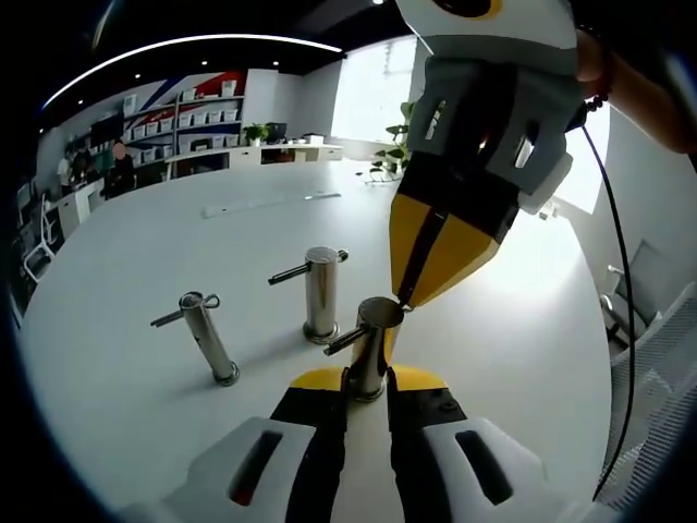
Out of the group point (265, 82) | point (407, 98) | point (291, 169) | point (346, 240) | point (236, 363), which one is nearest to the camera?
point (236, 363)

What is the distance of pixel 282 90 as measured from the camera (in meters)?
3.974

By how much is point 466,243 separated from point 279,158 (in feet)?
12.716

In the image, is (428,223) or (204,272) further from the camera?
(204,272)

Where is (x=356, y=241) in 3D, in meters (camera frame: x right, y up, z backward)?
(-0.008, 0.032, -0.303)

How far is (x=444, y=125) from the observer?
84 millimetres

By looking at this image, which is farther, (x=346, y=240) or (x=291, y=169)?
(x=291, y=169)

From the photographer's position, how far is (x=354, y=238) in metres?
0.310

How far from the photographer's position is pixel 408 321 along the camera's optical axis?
18.5 centimetres

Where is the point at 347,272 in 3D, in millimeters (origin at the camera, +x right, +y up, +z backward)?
(-15, -8, -236)

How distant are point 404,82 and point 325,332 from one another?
363.1cm

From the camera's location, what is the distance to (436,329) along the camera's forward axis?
18.0 cm

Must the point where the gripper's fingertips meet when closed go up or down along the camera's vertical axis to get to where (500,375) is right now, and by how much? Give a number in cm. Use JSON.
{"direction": "down", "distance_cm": 2.5}

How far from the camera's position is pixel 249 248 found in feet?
0.827

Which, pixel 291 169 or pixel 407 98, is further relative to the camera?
pixel 407 98

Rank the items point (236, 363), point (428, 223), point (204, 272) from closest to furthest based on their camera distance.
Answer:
point (428, 223) < point (236, 363) < point (204, 272)

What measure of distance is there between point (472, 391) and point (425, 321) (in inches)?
2.88

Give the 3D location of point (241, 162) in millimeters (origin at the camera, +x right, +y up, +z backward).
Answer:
(-1420, 1197, -2238)

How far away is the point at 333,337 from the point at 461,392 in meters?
0.098

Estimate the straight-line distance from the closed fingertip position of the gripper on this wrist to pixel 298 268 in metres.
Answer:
0.069

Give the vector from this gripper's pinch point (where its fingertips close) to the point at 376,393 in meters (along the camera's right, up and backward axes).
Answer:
(0.004, -0.015, -0.003)

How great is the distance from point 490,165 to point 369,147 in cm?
376.8

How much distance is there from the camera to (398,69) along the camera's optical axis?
249.8 centimetres

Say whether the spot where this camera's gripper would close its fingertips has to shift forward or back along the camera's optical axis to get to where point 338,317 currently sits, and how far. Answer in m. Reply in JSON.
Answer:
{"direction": "forward", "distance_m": 0.063}

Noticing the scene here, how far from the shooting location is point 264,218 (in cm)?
33.6

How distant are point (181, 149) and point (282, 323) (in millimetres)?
5119

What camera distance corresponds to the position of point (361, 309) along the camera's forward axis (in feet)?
0.324
